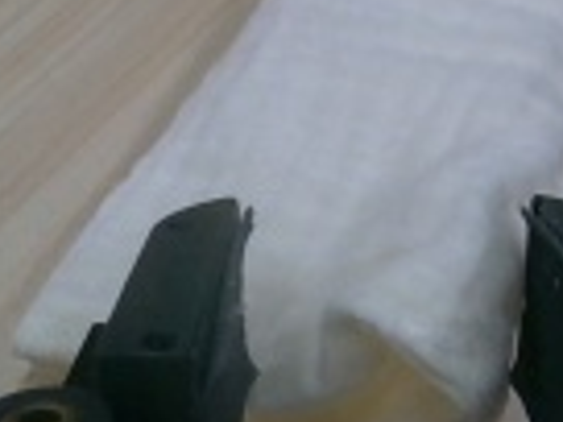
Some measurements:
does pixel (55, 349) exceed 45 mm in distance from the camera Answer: Yes.
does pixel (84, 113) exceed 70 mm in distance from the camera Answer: Yes.
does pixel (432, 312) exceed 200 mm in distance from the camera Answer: No.
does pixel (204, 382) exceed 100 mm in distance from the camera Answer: No.
